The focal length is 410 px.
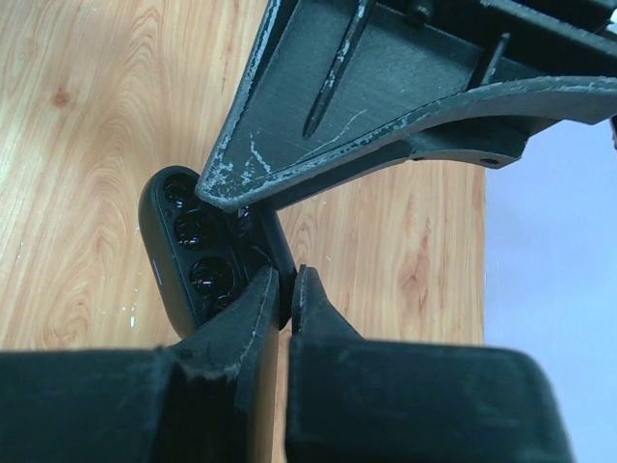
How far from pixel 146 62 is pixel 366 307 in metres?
0.355

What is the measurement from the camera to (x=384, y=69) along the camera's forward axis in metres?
0.119

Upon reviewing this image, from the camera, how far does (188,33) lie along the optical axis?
1.373 feet

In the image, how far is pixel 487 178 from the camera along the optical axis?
0.673m

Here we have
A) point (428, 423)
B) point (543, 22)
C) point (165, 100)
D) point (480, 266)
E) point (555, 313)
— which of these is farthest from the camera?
point (480, 266)

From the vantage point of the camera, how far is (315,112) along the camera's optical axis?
0.120m

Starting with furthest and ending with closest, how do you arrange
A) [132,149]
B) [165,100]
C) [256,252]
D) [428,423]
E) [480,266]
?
[480,266] > [165,100] > [132,149] > [256,252] > [428,423]

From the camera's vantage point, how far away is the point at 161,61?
398 millimetres

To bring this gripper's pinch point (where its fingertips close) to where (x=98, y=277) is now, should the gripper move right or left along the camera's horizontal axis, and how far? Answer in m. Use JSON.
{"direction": "left", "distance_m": 0.166}

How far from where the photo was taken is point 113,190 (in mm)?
356

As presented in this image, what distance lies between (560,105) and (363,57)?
56 mm

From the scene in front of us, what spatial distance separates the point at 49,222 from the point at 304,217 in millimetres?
247

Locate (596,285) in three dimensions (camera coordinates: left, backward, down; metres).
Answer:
(-0.352, -0.511, 0.066)

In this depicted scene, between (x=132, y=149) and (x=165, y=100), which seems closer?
(x=132, y=149)

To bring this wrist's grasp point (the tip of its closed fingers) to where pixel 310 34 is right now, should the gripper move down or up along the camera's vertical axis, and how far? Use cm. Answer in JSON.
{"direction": "up", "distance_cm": 7.5}

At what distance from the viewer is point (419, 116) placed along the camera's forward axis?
4.60 inches

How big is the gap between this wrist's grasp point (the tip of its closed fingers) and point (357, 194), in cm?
37.9

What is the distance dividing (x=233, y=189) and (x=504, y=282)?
0.582m

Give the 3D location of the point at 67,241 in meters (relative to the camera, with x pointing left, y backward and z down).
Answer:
(0.196, -0.331, 0.008)

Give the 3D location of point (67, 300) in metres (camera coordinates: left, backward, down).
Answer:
(0.192, -0.324, 0.055)

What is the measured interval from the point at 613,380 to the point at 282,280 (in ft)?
1.692

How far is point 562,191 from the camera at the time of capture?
0.571 metres

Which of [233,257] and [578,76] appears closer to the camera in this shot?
[578,76]

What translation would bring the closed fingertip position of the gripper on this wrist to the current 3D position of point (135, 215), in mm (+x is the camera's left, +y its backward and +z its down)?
(145, -215, -31)

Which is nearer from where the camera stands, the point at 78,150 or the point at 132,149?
the point at 78,150

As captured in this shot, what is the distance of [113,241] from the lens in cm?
35.0

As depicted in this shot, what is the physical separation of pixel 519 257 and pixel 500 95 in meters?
0.554
